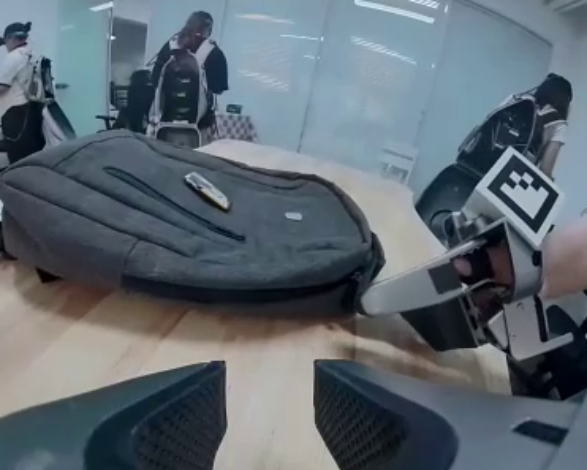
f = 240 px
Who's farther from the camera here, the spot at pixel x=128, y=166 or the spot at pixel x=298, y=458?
the spot at pixel x=128, y=166

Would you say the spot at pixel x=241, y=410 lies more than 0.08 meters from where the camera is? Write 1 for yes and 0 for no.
1

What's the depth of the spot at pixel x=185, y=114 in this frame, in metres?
about 1.561 meters

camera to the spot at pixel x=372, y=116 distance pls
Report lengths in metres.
about 2.147 meters

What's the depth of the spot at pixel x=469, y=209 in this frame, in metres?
about 0.199 meters

